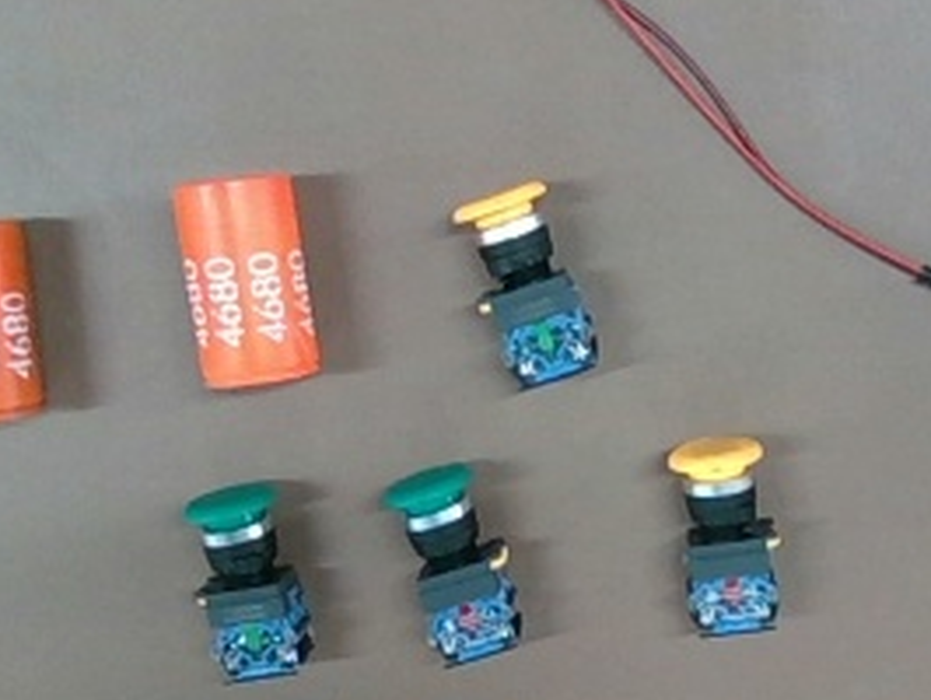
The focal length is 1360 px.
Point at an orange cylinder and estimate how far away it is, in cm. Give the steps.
Location: (236, 225)
Edges: (230, 179), (263, 383)
Size in pixels = √((263 − 230)² + (383 − 179)²) = 207 px
Actual size ≈ 8.0 cm
Distance = focal length × actual size / size in pixels = 1360 × 8.0 / 207 = 52.6 cm
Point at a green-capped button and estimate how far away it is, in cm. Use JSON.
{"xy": [432, 488], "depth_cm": 55.4}
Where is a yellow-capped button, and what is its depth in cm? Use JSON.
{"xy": [509, 204], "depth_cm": 53.3}
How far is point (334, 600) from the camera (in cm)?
58.9
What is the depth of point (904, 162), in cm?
55.8
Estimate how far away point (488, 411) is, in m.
0.58
